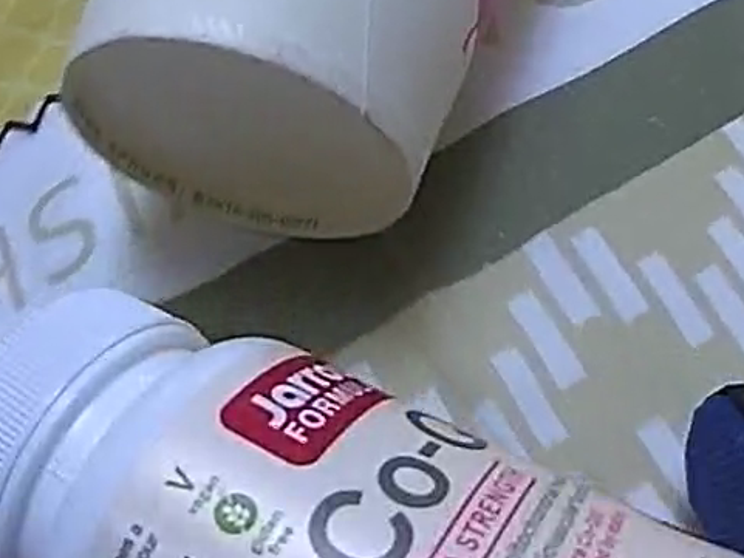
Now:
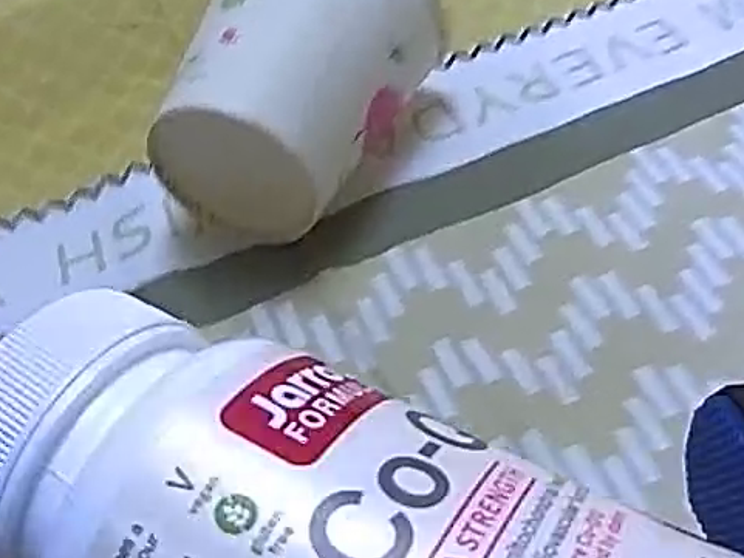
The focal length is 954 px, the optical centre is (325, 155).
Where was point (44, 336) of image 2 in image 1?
moved
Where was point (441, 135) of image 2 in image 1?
out of view
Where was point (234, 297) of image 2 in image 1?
hidden
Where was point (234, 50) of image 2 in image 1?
out of view
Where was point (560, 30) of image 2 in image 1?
out of view
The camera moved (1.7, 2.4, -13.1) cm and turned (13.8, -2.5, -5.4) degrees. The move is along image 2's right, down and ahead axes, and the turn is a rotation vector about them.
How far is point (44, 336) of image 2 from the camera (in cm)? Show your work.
Same point in image 1: it moved, so can't triangulate
Depth by eye ≈ 9.9 cm
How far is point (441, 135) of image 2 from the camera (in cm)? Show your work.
Same point in image 1: out of view, so can't triangulate
Depth by eye ≈ 30.1 cm
